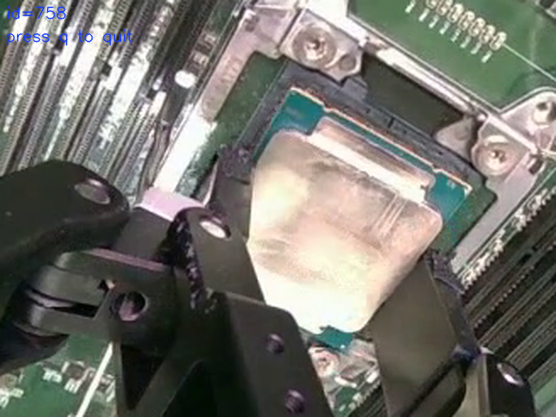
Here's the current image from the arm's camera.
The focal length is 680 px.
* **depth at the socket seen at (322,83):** 143 millimetres
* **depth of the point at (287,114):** 138 millimetres
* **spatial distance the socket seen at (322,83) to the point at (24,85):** 63 millimetres
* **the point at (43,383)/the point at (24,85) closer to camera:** The point at (24,85)
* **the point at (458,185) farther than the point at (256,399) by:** 73 millimetres
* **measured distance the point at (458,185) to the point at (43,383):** 129 millimetres
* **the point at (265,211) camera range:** 144 millimetres
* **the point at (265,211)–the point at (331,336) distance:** 38 millimetres
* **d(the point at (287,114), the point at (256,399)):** 76 millimetres
